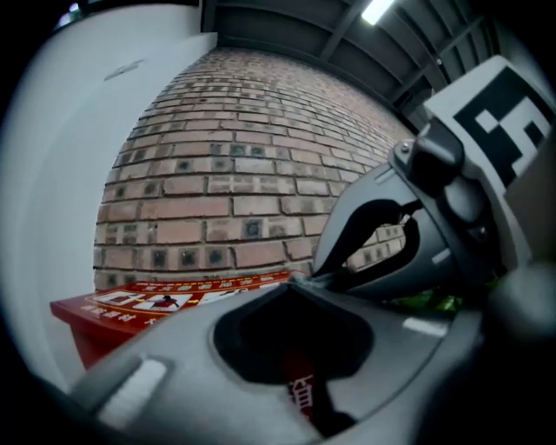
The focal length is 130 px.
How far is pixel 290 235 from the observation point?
0.34 meters

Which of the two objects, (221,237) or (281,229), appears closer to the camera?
(221,237)

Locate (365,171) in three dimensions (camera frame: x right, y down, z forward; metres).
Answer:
(0.373, -0.221, 0.526)

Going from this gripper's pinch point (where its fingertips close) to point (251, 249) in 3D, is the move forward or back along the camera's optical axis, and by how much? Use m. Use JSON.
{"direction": "forward", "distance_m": 0.186}

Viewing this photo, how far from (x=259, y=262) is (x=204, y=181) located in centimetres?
24.9

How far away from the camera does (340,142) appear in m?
0.53

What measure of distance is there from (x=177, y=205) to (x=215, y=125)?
30.1cm

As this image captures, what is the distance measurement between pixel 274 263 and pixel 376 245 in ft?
1.26

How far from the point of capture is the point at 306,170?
411 mm

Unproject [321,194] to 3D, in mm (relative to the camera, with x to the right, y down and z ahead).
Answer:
(121, -82, 404)

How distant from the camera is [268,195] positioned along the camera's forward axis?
1.141ft

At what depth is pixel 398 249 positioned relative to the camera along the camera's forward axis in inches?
18.38

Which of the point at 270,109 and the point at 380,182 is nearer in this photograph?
the point at 380,182

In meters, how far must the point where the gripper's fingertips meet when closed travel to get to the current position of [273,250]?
0.20

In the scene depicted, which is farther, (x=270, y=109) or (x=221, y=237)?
(x=270, y=109)

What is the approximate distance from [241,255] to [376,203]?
27.4 cm

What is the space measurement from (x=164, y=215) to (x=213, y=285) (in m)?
0.21

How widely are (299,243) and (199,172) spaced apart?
32.7cm

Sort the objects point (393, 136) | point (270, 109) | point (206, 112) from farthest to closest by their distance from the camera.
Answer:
point (393, 136)
point (270, 109)
point (206, 112)

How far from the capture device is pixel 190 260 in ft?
0.81

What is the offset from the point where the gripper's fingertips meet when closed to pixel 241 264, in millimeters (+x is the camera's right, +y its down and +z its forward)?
(-104, 47, 167)

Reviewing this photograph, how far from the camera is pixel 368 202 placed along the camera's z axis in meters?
0.09

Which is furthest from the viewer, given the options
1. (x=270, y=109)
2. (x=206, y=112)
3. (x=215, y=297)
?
(x=270, y=109)

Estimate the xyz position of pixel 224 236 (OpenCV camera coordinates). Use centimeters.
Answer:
(-13.6, 3.9, 28.4)

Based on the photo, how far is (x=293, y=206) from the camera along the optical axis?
360 mm

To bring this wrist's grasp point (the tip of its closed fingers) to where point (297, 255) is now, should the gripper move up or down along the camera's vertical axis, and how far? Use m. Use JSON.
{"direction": "down", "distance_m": 0.038}

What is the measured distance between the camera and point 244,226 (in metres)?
0.30
